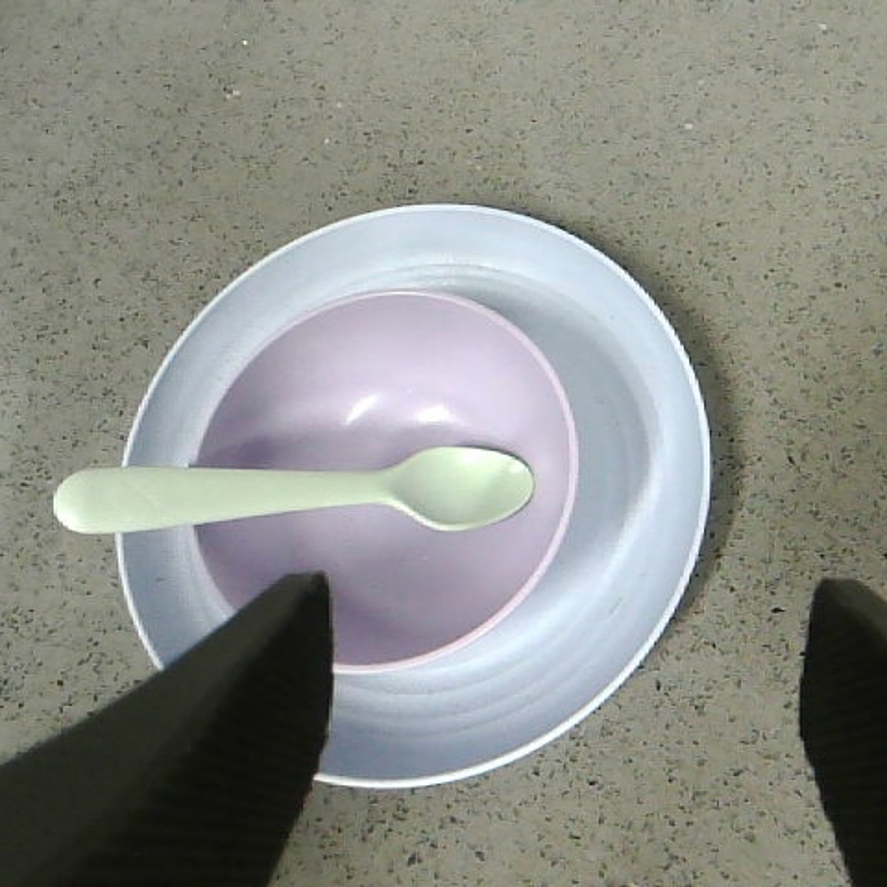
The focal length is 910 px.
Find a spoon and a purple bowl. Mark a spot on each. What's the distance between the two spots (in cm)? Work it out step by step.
Spoon: at (453, 488), depth ≈ 33.6 cm
Purple bowl: at (383, 377), depth ≈ 35.6 cm
Offset in the image plane ≈ 5.1 cm
Depth offset = 35.6 - 33.6 = 2.0 cm
Distance = √(offset in the image plane² + depth offset²) = √(5.1² + 2.0²) = 5.5 cm
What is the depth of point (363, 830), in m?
0.312
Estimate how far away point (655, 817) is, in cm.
30.3
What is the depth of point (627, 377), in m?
0.348
